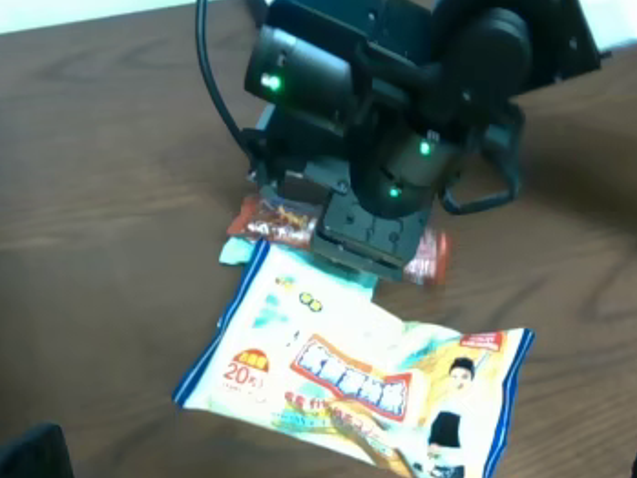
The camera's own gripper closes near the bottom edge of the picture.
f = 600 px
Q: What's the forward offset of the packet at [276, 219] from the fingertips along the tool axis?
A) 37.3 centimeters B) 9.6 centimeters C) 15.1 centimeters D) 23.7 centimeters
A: A) 37.3 centimeters
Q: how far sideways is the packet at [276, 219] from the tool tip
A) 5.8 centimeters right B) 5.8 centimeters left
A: B) 5.8 centimeters left
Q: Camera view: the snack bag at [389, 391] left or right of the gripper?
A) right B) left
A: A) right
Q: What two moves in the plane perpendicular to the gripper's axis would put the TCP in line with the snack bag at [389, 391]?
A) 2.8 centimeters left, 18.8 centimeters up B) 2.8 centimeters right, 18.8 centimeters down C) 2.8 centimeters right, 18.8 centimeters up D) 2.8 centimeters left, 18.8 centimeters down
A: B) 2.8 centimeters right, 18.8 centimeters down
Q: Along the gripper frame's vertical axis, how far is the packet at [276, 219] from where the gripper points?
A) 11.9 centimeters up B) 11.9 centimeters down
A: B) 11.9 centimeters down
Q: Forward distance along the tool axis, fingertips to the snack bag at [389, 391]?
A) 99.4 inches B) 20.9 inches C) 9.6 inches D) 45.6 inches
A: C) 9.6 inches
